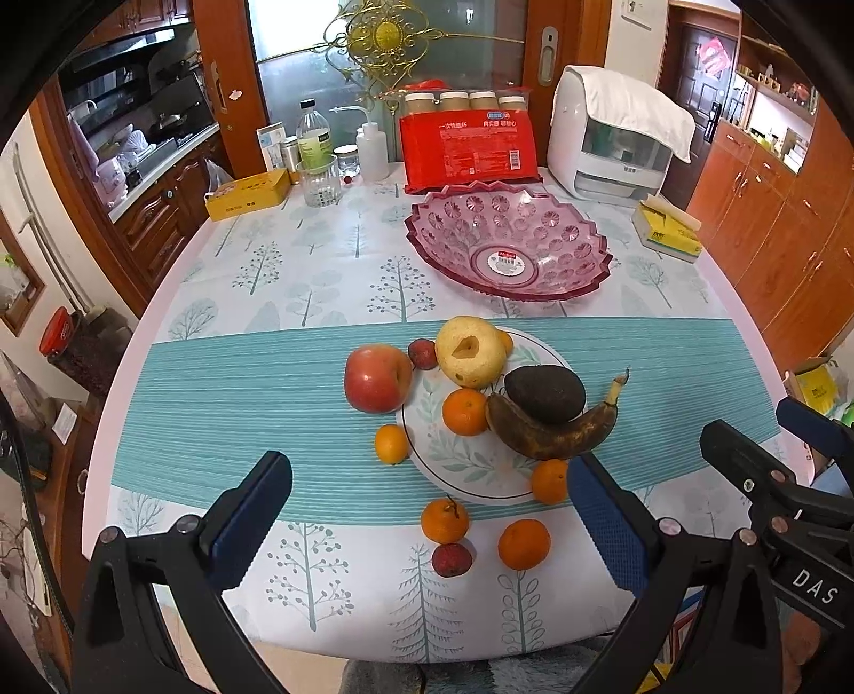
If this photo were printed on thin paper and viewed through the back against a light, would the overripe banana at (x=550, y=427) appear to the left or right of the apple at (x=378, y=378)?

left

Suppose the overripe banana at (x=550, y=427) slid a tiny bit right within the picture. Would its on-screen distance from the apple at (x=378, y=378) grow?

yes

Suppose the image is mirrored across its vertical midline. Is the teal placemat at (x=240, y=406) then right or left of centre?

right

